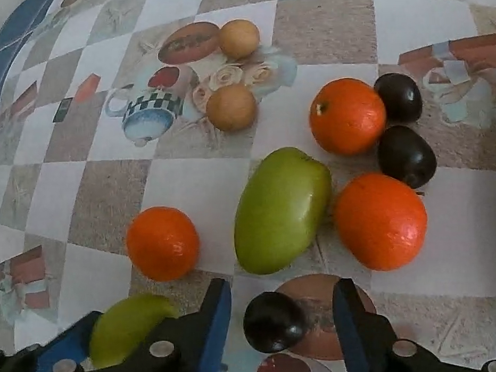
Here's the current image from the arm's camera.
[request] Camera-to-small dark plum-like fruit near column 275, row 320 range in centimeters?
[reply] Maybe 12.7 cm.
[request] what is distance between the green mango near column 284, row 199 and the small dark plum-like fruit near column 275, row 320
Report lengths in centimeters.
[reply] roughly 4.9 cm
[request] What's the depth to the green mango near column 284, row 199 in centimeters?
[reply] Depth: 12.6 cm.
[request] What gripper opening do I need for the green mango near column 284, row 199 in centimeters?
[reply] 3.3 cm
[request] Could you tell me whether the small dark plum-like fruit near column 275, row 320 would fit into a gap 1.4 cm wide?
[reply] no
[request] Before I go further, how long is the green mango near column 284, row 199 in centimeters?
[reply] Roughly 5.3 cm at its longest.
